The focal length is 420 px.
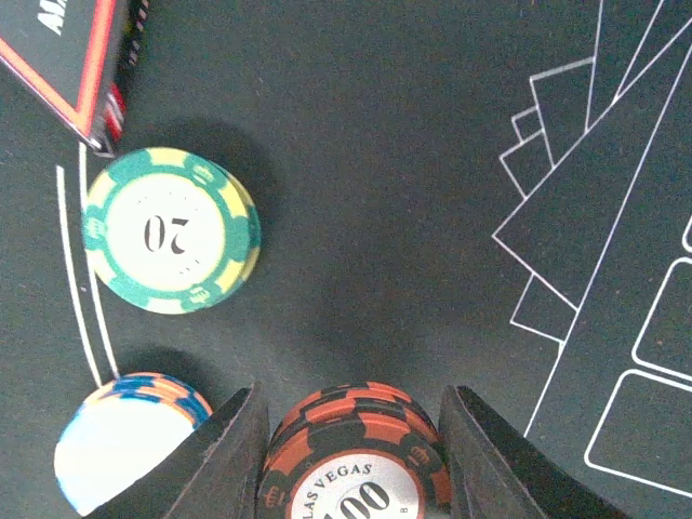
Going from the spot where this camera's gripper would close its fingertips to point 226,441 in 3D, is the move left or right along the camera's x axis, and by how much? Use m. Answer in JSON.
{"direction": "left", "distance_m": 0.021}

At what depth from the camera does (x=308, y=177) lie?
0.113m

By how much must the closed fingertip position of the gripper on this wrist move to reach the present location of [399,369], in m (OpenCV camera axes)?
(0.014, -0.002, 0.027)

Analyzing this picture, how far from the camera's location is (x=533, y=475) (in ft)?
0.184

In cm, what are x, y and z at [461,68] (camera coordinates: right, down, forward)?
(3.1, -5.0, 11.0)

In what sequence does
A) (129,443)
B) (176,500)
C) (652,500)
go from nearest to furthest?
(176,500) < (129,443) < (652,500)

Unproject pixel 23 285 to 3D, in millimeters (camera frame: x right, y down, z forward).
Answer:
(-88, 7, 115)

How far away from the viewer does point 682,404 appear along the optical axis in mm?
128

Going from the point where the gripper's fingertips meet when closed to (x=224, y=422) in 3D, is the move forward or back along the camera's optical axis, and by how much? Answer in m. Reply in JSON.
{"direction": "back", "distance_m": 0.024}

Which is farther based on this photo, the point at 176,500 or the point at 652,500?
the point at 652,500

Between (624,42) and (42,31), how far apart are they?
0.470 feet

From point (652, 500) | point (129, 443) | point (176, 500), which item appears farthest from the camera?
point (652, 500)

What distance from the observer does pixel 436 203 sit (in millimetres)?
115

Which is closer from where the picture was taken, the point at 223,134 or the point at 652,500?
the point at 223,134

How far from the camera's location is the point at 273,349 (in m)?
0.120

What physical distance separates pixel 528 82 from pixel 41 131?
128 mm

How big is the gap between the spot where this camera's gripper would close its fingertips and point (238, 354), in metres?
0.041

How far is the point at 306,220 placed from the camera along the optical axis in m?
0.115

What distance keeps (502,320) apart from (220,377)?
0.271 feet

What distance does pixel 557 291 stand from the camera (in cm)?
12.0

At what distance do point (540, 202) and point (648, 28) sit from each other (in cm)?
5.2

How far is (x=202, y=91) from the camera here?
108mm

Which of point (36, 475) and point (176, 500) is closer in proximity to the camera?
point (176, 500)

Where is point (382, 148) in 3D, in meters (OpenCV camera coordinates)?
(0.011, -0.030, 0.112)

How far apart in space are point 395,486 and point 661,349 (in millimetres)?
95

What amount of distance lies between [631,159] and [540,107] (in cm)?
3.0

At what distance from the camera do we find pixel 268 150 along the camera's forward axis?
0.111 meters
